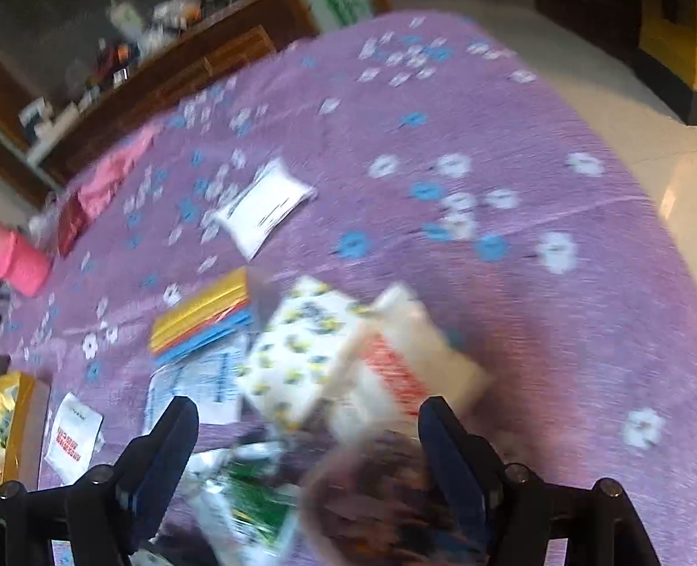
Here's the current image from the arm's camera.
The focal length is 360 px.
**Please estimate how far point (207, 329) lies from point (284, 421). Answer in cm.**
9.3 cm

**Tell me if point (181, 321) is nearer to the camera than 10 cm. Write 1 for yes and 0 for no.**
0

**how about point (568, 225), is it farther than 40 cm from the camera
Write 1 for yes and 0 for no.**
0

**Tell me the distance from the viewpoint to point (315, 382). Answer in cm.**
15.7 cm

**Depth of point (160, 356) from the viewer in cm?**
21.4 cm

